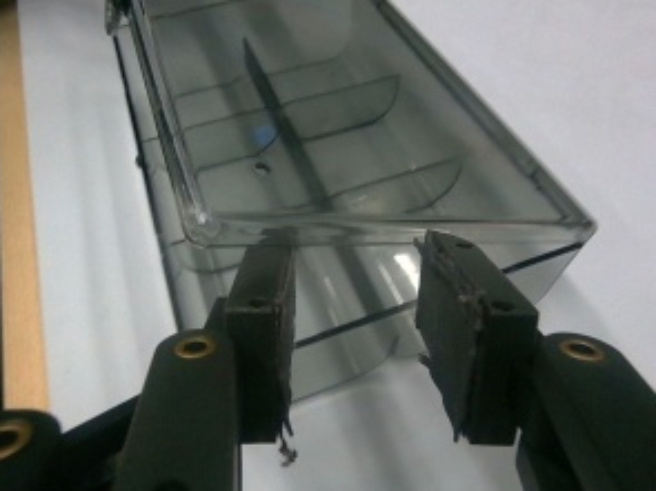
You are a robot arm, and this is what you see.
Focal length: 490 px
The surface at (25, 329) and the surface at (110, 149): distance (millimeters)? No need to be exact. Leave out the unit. 97
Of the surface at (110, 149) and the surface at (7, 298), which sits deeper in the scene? surface at (110, 149)
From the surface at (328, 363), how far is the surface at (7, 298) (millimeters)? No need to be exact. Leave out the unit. 142
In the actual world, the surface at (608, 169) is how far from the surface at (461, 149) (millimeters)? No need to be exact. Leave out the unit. 85
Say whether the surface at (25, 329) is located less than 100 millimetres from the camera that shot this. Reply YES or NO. NO.
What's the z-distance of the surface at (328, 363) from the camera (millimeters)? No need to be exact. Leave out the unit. 145
